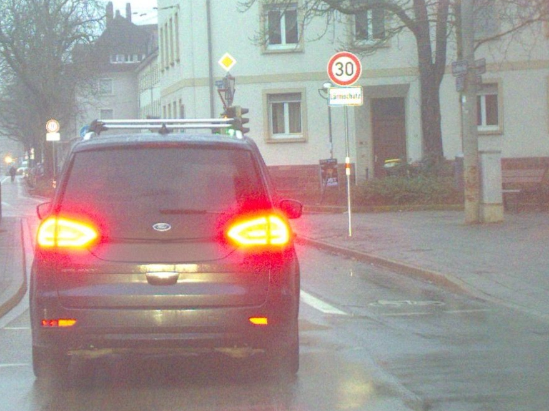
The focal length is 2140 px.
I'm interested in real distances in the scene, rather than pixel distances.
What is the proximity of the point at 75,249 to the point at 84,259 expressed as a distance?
265 cm

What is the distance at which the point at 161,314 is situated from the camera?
44.5 feet

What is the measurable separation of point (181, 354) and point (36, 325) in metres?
2.58

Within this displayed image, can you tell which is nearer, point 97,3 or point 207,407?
point 207,407

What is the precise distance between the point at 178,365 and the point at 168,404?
267mm

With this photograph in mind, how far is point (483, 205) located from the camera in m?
39.2

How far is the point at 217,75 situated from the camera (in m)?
72.6

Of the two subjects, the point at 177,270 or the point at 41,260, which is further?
the point at 41,260

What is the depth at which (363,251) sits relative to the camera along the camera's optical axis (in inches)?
1277

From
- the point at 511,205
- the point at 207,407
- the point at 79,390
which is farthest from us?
the point at 511,205

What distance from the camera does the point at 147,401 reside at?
13554mm

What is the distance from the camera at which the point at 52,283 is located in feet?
53.1

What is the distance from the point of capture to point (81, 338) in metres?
13.7

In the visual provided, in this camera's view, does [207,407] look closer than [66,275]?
Yes

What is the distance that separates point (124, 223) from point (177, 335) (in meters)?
0.79

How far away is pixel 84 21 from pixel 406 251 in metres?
14.3

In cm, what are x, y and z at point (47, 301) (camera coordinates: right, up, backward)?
(-144, -61, -1358)

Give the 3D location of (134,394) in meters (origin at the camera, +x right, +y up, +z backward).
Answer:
(-0.89, -1.20, -13.65)

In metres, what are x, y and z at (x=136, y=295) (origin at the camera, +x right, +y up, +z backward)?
(-0.87, -0.57, -13.56)

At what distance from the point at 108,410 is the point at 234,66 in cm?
5911

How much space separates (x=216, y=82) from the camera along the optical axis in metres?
72.5

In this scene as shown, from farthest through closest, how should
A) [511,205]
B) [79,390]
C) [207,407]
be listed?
[511,205] → [79,390] → [207,407]

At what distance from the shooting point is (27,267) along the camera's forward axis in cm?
1622
